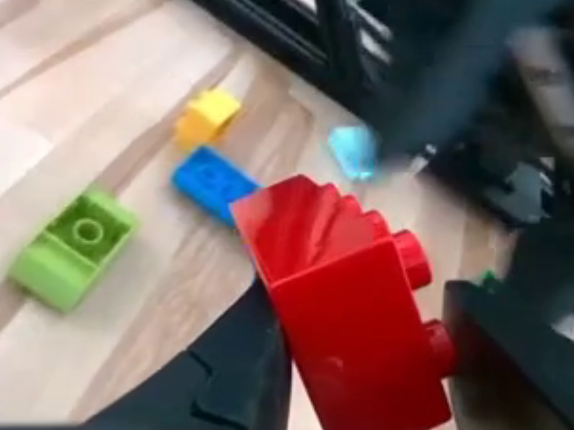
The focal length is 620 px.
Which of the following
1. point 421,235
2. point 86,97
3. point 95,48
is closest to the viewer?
point 86,97

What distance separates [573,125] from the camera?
187 mm

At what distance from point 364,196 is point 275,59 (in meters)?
0.139

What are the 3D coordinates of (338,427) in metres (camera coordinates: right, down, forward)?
(0.008, 0.031, 0.091)

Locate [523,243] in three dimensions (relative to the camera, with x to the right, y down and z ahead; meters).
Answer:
(0.076, 0.009, 0.194)

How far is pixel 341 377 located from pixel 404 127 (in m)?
0.066

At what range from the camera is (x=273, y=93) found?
471mm

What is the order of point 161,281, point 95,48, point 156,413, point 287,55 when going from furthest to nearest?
point 287,55, point 95,48, point 161,281, point 156,413

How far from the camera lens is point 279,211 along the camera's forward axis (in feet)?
0.355

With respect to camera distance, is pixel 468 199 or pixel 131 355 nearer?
pixel 131 355

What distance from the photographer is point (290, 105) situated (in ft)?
1.554

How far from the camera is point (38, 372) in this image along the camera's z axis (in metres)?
0.265

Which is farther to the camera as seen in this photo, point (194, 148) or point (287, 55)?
point (287, 55)

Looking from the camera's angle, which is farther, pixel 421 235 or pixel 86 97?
pixel 421 235

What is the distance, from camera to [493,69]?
0.141 metres

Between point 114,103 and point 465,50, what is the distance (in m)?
0.283

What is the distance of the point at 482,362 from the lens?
0.083 m

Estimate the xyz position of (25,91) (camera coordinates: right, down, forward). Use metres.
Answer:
(-0.147, -0.070, 0.351)

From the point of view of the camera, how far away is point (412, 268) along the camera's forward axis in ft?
0.293

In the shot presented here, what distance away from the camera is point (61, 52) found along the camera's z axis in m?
0.384

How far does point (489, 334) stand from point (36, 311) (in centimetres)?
24.4

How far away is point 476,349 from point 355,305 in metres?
0.018
